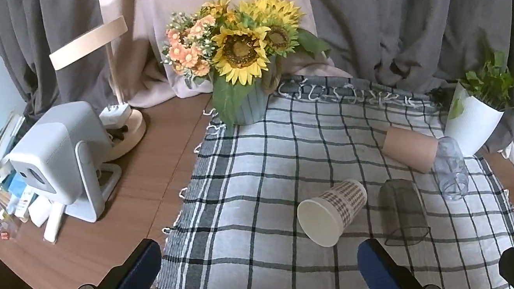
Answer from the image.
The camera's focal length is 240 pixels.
Discarding the one that sits higher in the picture, which of the white cup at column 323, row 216 or the plant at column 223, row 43 is kept? -> the white cup
If the plant's image x-coordinate (increasing rightward) were mistakenly reported using the white cup's, would the value be too small or too large? -> too large
If a robot used the white cup's position as its estimate of where the plant is, which way would that estimate be off in the image, right or left? -> right
